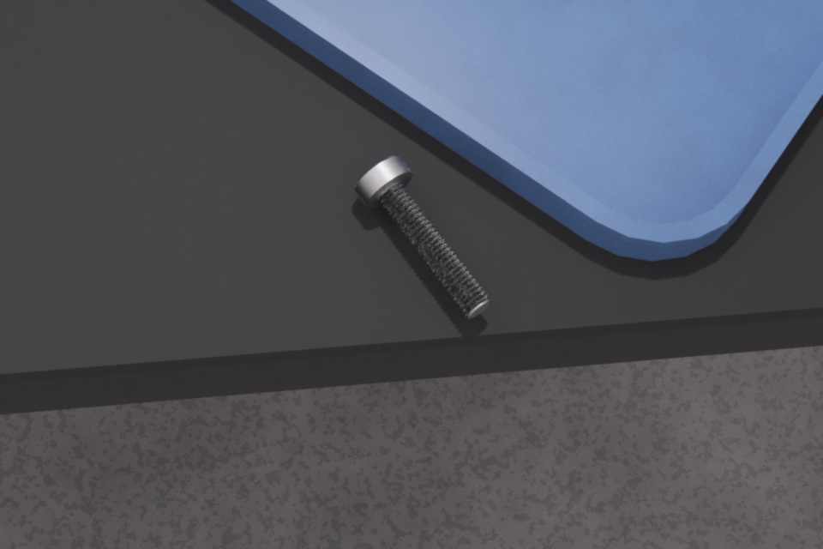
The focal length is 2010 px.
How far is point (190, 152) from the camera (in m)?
0.540
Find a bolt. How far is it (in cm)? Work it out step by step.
Pixel: (420, 231)
Edge pixels: (371, 166), (480, 312)
Apparent span = sqrt((480 - 371)^2 + (312 - 166)^2) = 182 px
Actual span: about 4.8 cm
Distance from the camera = focal length * actual span / apparent span = 2010 * 4.8 / 182 = 53.0 cm
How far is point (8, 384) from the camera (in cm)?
51.4
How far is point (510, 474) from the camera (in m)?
1.149
